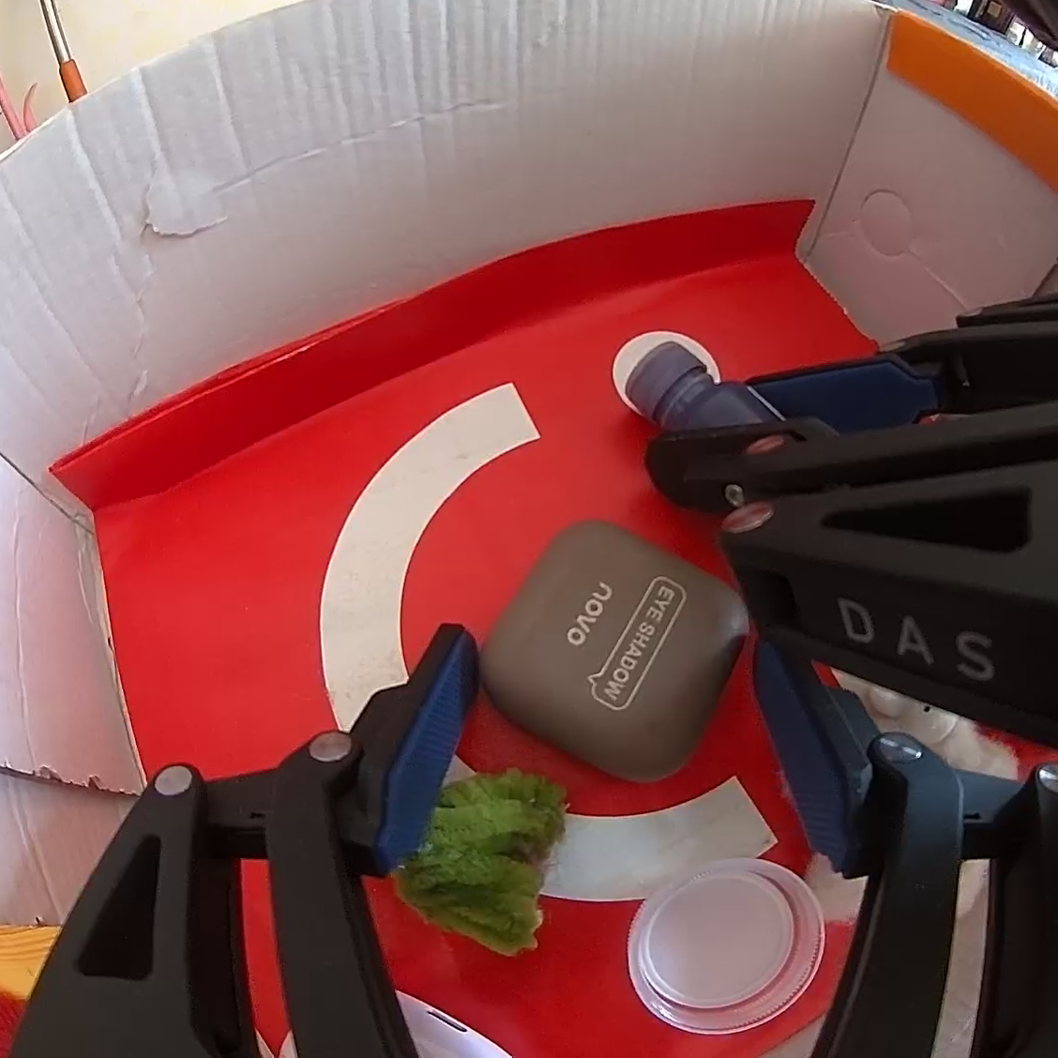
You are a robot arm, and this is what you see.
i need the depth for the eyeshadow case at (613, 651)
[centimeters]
Roughly 10.8cm.
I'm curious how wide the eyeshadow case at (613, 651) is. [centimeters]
Close to 4.6cm.
